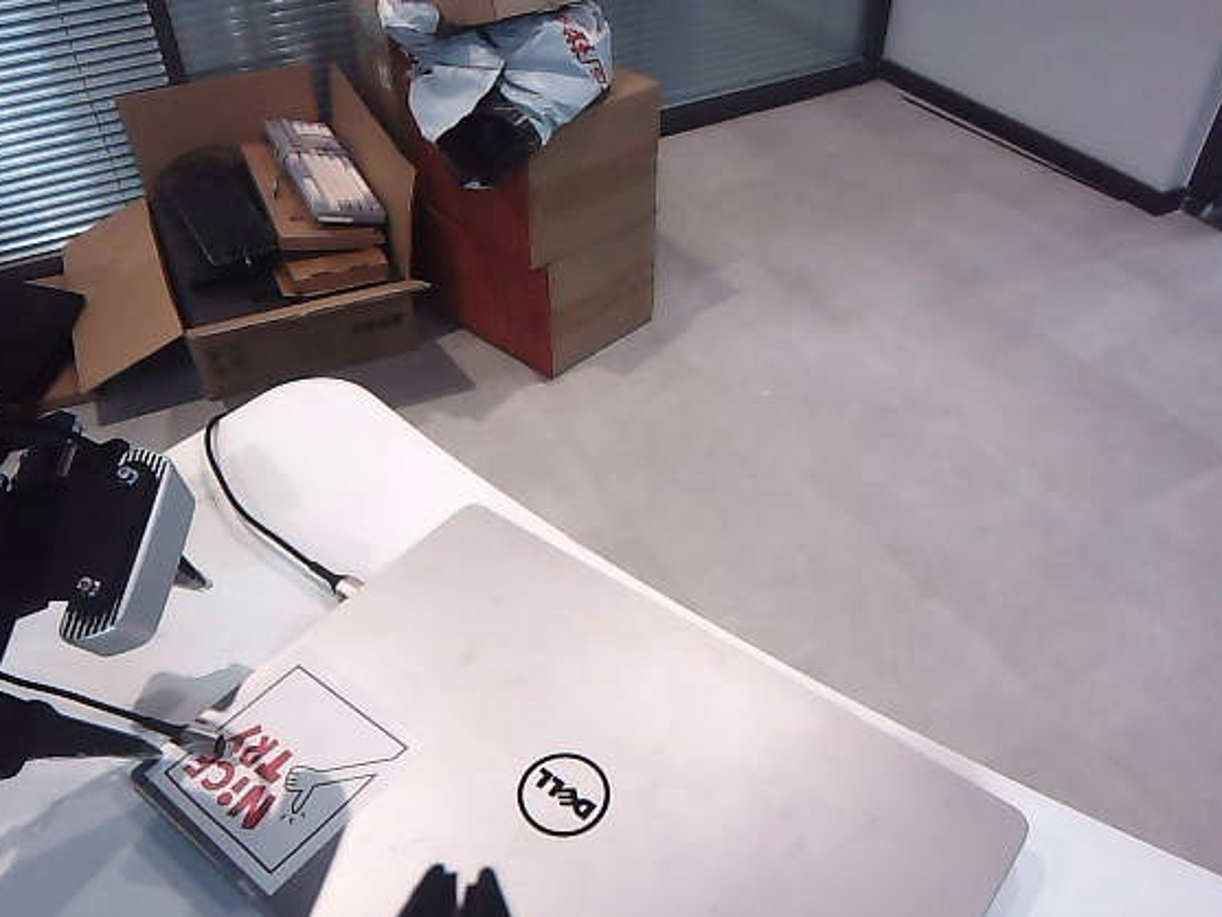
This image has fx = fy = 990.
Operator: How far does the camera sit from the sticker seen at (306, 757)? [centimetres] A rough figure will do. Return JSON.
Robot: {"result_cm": 45}
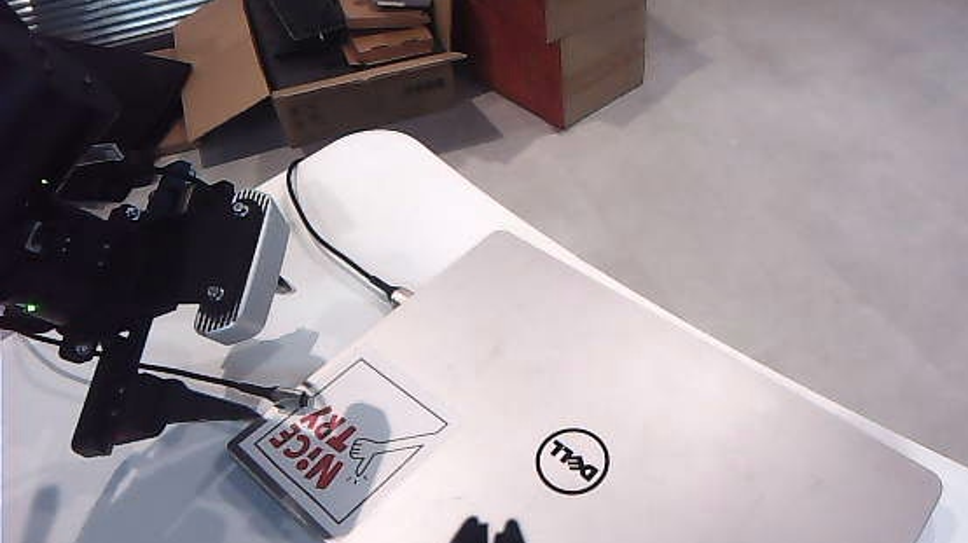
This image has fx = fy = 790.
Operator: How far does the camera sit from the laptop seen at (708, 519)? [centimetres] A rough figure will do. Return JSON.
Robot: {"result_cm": 41}
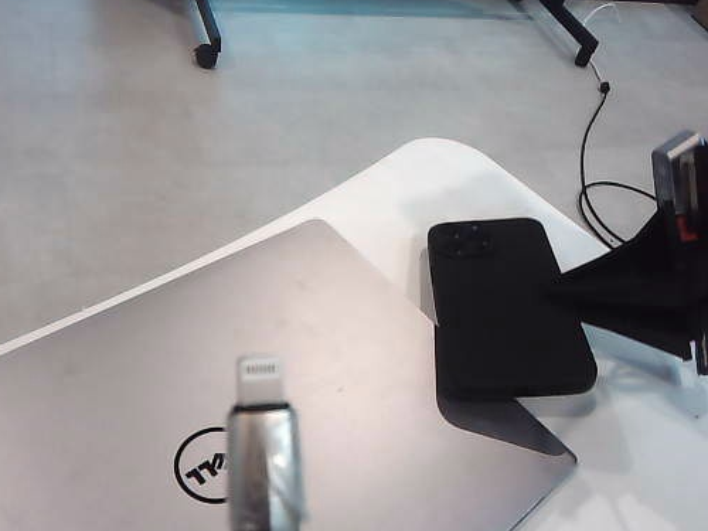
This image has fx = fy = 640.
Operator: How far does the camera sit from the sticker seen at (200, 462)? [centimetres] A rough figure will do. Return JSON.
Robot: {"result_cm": 31}
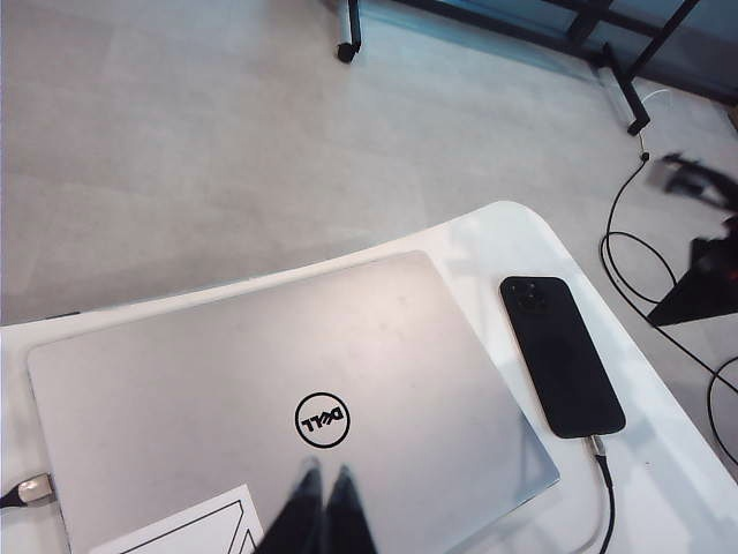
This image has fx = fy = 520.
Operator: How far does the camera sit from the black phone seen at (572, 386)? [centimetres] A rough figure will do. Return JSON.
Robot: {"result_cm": 48}
